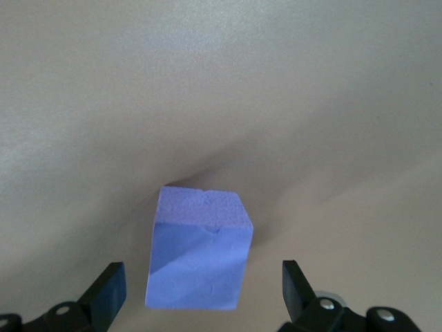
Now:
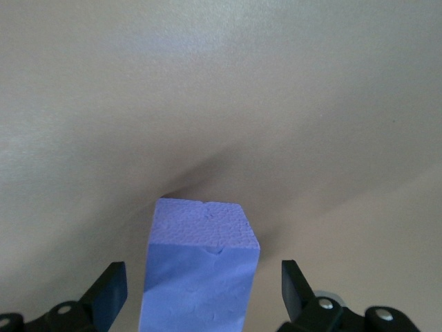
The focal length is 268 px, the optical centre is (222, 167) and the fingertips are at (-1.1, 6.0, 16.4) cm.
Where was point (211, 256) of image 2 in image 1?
[209, 235]
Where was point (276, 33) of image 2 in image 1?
[269, 36]
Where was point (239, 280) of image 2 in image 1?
[235, 257]
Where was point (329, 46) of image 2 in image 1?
[317, 48]
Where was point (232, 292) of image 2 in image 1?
[228, 268]
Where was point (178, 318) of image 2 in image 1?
[180, 290]
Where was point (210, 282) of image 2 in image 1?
[209, 258]
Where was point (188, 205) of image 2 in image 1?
[190, 192]
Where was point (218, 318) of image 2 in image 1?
[216, 291]
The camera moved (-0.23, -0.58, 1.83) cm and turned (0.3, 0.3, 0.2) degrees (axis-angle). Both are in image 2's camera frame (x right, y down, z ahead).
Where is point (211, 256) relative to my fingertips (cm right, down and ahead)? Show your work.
Match in image 1: (209, 235)
Lens distortion: small
With the camera's turn undone = (209, 235) rotated by (-0.3, -0.3, -0.2) degrees = (208, 237)
Parallax in y = 237 − 256 = -19 px
Pixels from centre = 237 − 167 = 70 px
Depth = (focal length × move down − pixels from centre × move ahead) / parallax = (268 × (-0.58) − 70 × 1.83) / (-19) = (-155.44 − 128.1) / (-19) = -283.54 / (-19) = 14.9 cm
Right of the camera = (x − centre x) × depth / focal length = (211 − 222) × 14.9 / 268 = -0.6 cm
Down from the camera = (y − centre y) × depth / focal length = (256 − 167) × 14.9 / 268 = 4.9 cm
From the fingertips = (right, down, depth) − fingertips = (-0.6, 4.9, 14.9) − (-1.1, 6.0, 16.4) = (0.5, -1.1, -1.5) cm
Would the fingertips close on that exact spot? maybe
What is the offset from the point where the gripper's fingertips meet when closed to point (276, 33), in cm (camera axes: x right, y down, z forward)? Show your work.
Match in image 1: (269, 36)
Lens distortion: small
With the camera's turn undone = (269, 36) rotated by (-0.3, -0.3, -0.2) degrees = (267, 38)
Parallax in x = 267 − 276 = -9 px, too small to triangulate
Estimated depth ≈ 16.3 cm
Right of the camera = (x − centre x) × depth / focal length = (276 − 222) × 16.3 / 268 = 3.3 cm
Down from the camera = (y − centre y) × depth / focal length = (33 − 167) × 16.3 / 268 = -8.2 cm
From the fingertips = (right, down, depth) − fingertips = (3.3, -8.2, 16.3) − (-1.1, 6.0, 16.4) = (4.4, -14.2, -0.1) cm
Would the fingertips close on that exact spot? no
